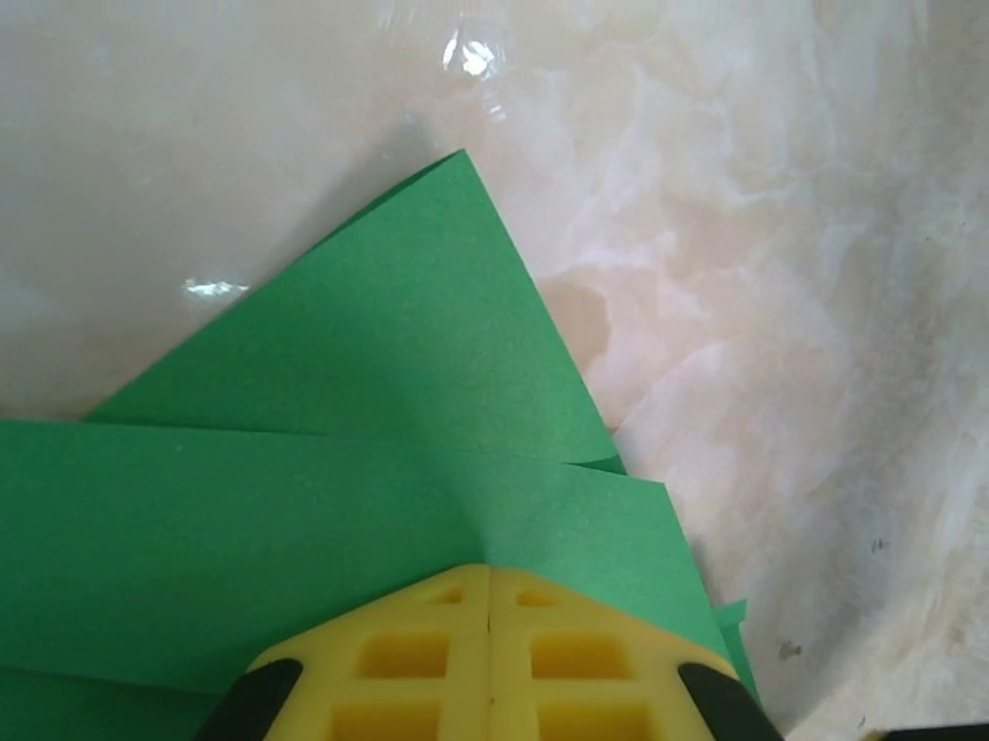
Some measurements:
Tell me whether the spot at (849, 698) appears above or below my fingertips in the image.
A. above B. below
B
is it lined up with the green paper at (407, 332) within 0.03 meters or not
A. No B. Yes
A
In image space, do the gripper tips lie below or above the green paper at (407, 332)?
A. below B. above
A
